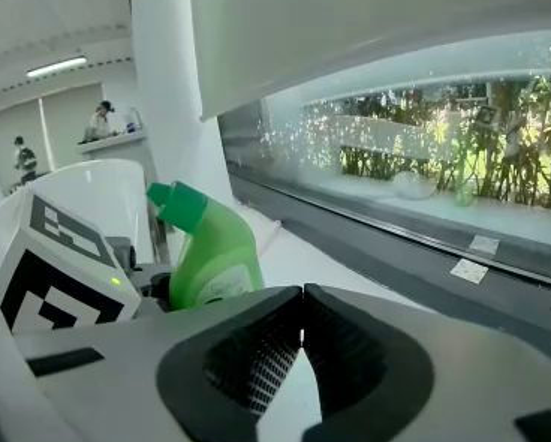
How far into the scene is the bottle near [204, 250], counting from the camera? 17.0 centimeters
Tell me whether the spot at [172, 137] is closer to the camera than the spot at [408, 321]. Yes or no? No
I'm trying to figure out if the spot at [337, 253] or the spot at [131, 170] is closer to the camera. Which? The spot at [337, 253]
In terms of depth, which comes first from the camera: the spot at [390, 261] or the spot at [476, 294]? The spot at [476, 294]
How far does the spot at [403, 114] lie from the point of view of this shot? 36.3 centimeters
Measure the straight-line distance from the bottle near [204, 250] to the spot at [337, 253]. 30.8 centimeters
Quick check: how far is the spot at [172, 137] from the spot at [403, 114]? 63.0 centimeters
If you measured straight from the spot at [390, 261] to the spot at [408, 321] with a ruler, what would you get? 28.6 centimeters
